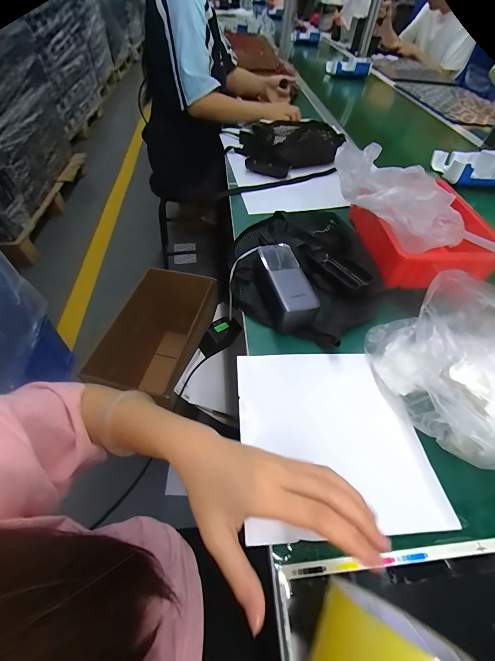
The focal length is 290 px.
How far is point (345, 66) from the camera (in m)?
1.265
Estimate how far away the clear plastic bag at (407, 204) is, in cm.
40.9
